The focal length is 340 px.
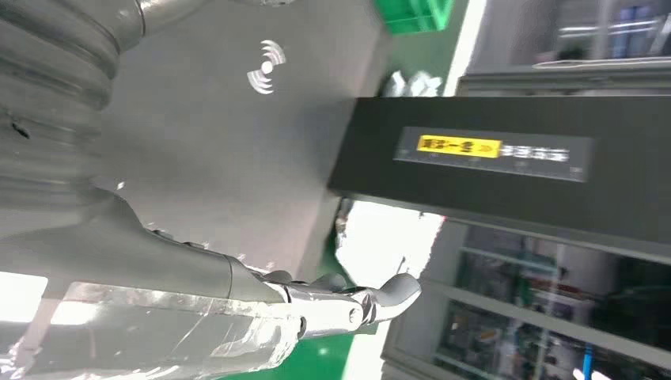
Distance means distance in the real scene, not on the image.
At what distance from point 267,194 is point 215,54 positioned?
0.142 metres

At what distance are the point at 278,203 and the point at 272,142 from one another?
0.067m

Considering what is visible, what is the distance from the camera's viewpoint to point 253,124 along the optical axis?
33.4 cm

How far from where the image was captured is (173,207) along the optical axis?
28.5cm

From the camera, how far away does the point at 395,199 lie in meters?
0.423

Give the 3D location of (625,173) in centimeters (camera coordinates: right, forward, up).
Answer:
(26.5, 31.0, 1.9)

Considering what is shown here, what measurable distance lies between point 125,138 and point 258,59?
14.2 cm

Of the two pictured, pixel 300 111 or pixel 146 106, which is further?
pixel 300 111

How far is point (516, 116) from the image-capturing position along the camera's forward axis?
37.8 cm

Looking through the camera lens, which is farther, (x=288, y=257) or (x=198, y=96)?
(x=288, y=257)

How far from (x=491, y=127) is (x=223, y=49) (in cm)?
29.6

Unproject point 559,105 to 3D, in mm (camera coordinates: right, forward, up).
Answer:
(236, 358, 94)

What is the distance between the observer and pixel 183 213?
29.2cm

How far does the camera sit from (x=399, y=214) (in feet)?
1.782

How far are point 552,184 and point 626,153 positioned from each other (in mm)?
65

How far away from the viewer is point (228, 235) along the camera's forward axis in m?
0.332

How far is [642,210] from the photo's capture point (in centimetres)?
29.6

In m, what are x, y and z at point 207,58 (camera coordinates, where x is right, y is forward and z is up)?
(-0.109, 0.288, 0.114)

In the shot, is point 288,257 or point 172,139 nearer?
point 172,139

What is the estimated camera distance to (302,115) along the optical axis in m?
0.381

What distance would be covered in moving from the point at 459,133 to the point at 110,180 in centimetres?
35.6
